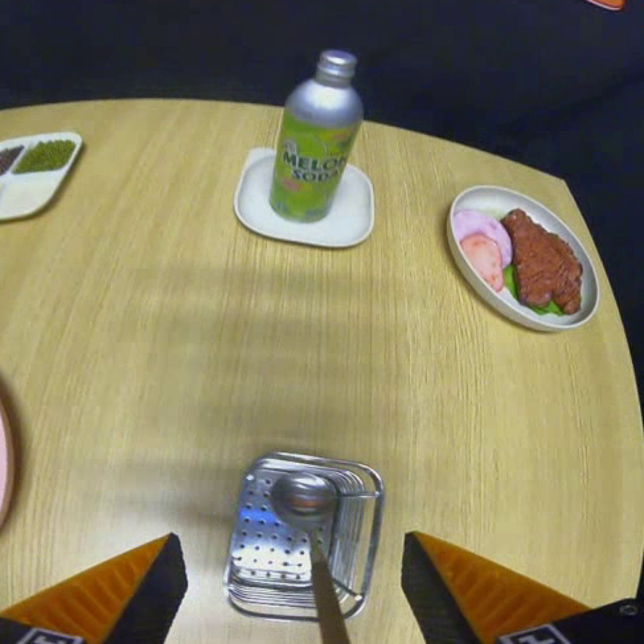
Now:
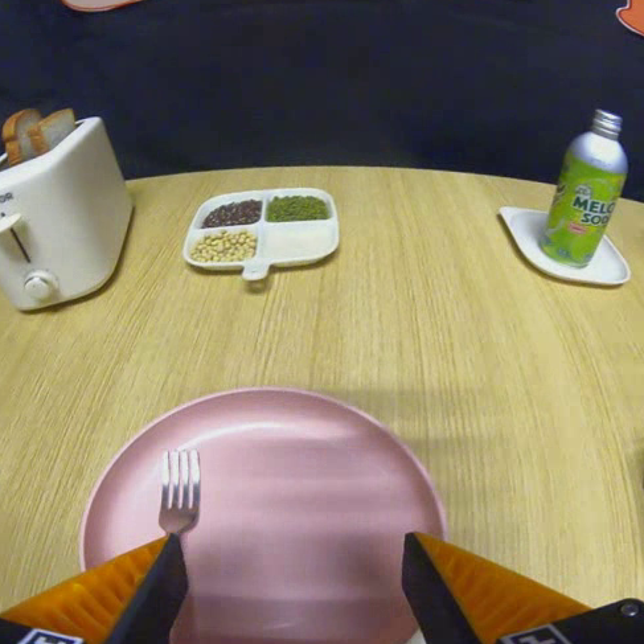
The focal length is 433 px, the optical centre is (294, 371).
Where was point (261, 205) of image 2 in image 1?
[20, 153]
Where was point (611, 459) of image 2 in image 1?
[211, 445]
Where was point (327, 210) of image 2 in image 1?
[67, 159]
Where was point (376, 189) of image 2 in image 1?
[142, 128]
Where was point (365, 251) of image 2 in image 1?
[81, 201]
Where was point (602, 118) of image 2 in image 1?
[328, 64]
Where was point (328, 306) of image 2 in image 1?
[22, 260]
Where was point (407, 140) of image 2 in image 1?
[217, 66]
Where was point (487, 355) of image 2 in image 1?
[127, 318]
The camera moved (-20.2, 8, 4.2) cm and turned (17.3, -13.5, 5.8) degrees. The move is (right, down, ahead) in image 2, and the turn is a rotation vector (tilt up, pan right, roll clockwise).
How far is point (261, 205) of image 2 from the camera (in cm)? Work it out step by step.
Same point in image 1: (20, 153)
Lens distortion: too large to triangulate
Depth ≈ 46.9 cm
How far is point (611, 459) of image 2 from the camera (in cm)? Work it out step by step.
Same point in image 1: (211, 445)
Lens distortion: too large to triangulate
Depth ≈ 23.7 cm
